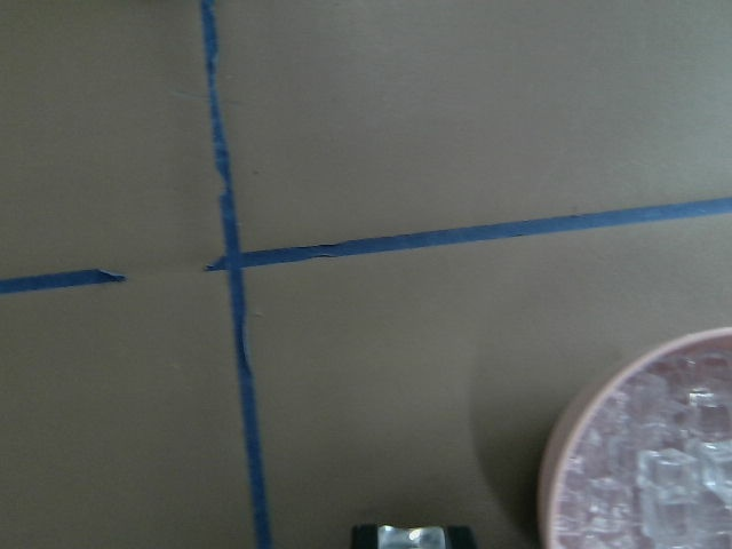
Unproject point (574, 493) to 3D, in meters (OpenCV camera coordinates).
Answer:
(0.116, 0.124, 0.297)

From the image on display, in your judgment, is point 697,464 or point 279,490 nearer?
point 697,464

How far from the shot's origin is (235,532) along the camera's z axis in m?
0.345

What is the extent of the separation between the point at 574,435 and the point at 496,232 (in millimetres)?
146

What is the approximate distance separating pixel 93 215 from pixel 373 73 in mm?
212

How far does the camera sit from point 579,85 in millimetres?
359

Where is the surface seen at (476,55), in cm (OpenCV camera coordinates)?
(7.4, -14.8, 36.1)

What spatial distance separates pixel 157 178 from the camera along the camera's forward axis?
0.357 m

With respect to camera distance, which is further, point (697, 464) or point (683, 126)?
point (683, 126)

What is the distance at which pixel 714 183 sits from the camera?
0.355 meters

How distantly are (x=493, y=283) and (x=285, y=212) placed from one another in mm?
147

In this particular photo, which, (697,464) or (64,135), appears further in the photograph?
(64,135)

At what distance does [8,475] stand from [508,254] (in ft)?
1.188

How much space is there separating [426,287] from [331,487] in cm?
14.5

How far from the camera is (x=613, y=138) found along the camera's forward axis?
0.357m

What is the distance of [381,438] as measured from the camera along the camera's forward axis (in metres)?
0.347

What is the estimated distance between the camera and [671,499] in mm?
287

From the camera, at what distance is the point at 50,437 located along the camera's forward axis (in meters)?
0.349

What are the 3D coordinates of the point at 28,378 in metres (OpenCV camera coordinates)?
(-0.226, 0.070, 0.351)

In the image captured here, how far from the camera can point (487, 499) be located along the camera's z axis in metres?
0.344

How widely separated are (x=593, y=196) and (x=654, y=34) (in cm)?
12.0
